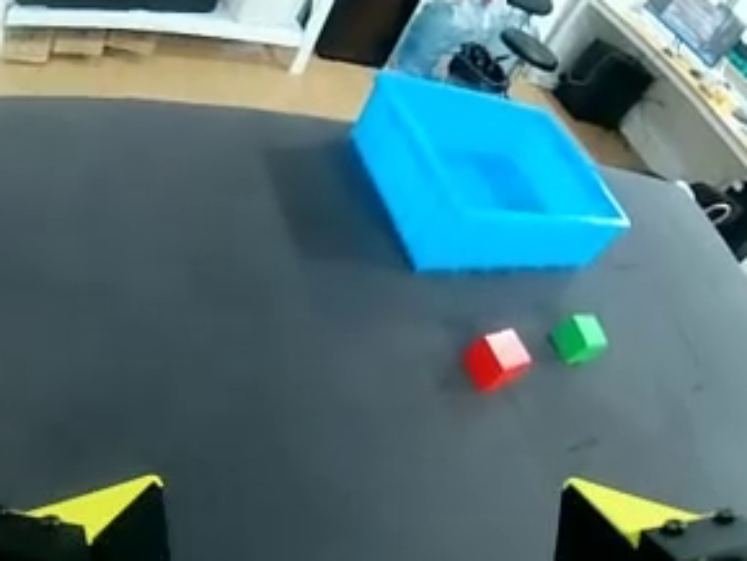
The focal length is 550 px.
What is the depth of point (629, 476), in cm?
37.0
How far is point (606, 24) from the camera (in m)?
2.56
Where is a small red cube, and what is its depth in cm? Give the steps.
Position in the image: (494, 360)
Edges: (468, 373), (524, 345)
Size in the image = sqrt((524 - 468)**2 + (373 - 345)**2) = 63 px
Physical size ~ 4.3 cm
Depth = focal length * physical size / size in the image = 550 * 4.3 / 63 = 37.5 cm
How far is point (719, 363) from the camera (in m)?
0.54
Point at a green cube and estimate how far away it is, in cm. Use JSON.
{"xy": [580, 339], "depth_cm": 40.7}
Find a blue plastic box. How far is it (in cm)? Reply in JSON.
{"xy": [482, 179], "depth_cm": 52.6}
